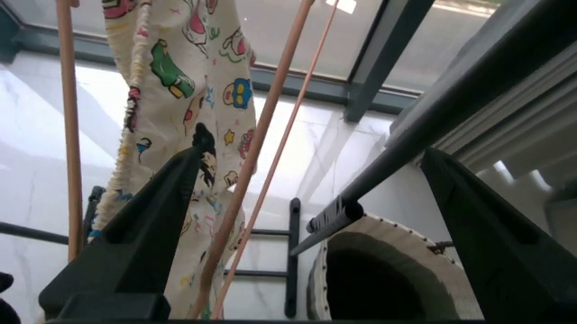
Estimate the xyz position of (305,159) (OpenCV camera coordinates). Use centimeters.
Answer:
(6.8, 0.0, 108.1)

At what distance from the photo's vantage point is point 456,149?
1.060 meters

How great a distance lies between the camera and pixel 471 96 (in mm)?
166

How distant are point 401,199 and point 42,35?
1.511m

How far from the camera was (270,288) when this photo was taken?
0.953 m

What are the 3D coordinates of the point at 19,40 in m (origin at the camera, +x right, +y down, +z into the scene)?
(-1.011, -0.451, 1.090)

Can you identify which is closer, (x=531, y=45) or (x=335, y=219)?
(x=531, y=45)

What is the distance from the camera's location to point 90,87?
3.553 feet

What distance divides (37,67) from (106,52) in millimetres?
275

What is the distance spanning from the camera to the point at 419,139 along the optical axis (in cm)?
21.9

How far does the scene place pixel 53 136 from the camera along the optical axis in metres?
1.005

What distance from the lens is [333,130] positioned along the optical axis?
1.154 m

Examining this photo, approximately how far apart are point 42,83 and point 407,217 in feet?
4.787

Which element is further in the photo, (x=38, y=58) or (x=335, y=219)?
(x=38, y=58)

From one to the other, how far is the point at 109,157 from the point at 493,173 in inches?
59.28

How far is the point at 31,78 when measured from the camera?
1075 mm

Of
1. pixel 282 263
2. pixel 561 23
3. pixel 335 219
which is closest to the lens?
pixel 561 23

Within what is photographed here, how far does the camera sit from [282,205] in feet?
3.349

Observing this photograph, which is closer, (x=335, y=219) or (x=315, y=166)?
(x=335, y=219)

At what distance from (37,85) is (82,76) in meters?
0.160

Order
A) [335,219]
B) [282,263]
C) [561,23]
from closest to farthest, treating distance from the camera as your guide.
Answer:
[561,23] < [335,219] < [282,263]

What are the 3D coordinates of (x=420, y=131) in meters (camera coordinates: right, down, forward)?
(0.098, -0.020, 0.213)

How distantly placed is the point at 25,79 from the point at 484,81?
1440 millimetres
